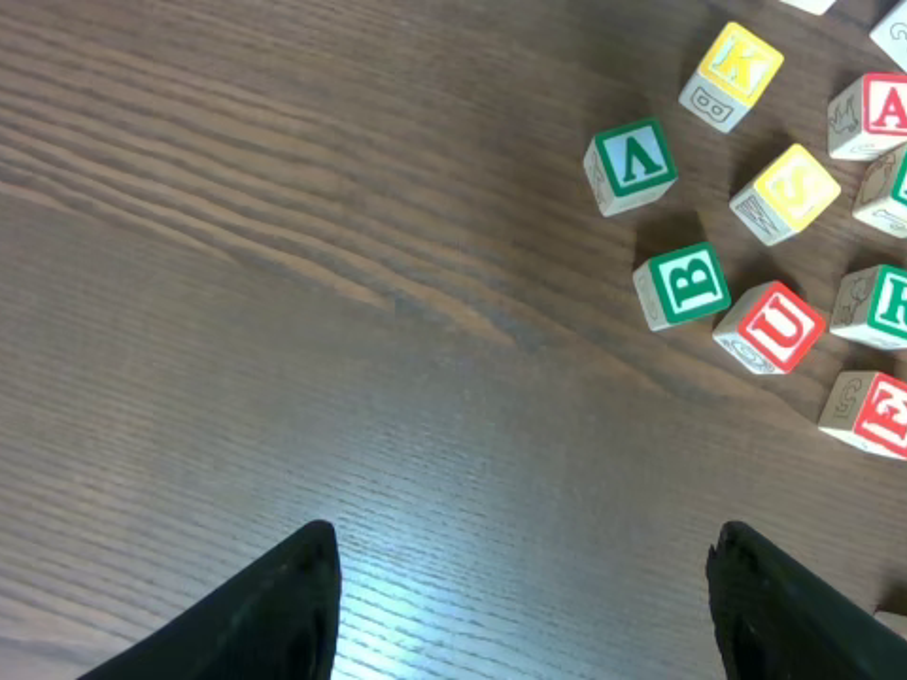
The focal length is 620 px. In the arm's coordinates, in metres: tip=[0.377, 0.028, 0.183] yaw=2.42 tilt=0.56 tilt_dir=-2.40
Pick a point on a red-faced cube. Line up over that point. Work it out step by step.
Red-faced cube: pixel (770, 329)
Where the gripper would land: (489, 453)
Error right in the picture ≈ 0.119 m
Error up in the picture ≈ 0.057 m
Picture right, in the arm's axes = (cos(yaw), sin(yaw)) = (cos(2.42), sin(2.42)) = (-0.751, 0.661)
Picture up, in the arm's axes = (-sin(yaw), cos(yaw)) = (-0.661, -0.751)
Move = error right · picture right + error up · picture up = 0.119 · (-0.751, 0.661) + 0.057 · (-0.661, -0.751) = (-0.127, 0.036) m
Goal = tip + move = (0.377, 0.028) + (-0.127, 0.036) = (0.250, 0.064) m
Length of the move = √((-0.127)² + 0.036²) = 0.132 m
Lined up before moving (within 0.02 m)? 0.132 ≥ 0.02, so no
